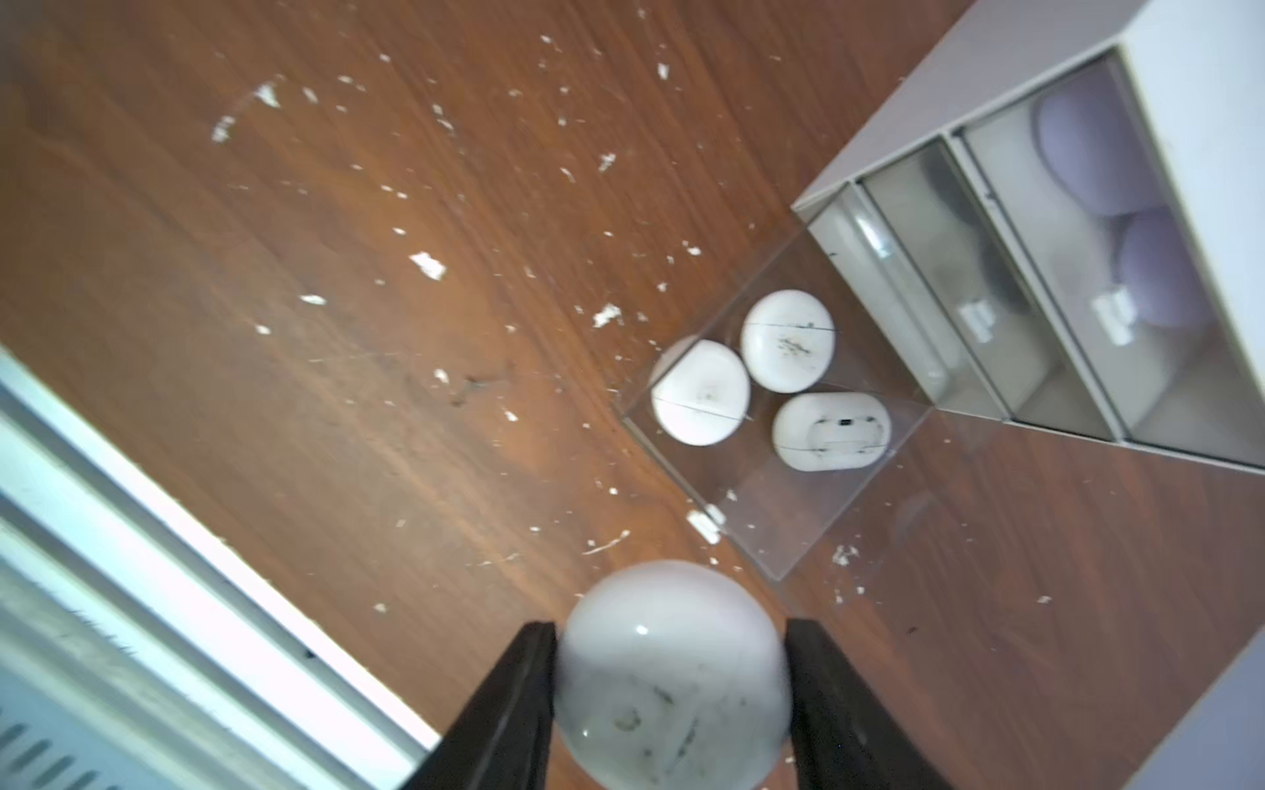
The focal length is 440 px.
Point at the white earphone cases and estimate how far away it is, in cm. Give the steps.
Location: (788, 340)
Endpoints: (768, 295), (808, 387)
Size in the image = sqrt((808 - 768)**2 + (387 - 295)**2) = 100 px
True size ~ 5.2 cm
Distance from the camera = focal length * true size / size in the image = 440 * 5.2 / 100 = 22.9 cm
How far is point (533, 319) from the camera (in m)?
0.225
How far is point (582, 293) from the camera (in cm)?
23.0
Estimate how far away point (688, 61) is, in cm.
23.5
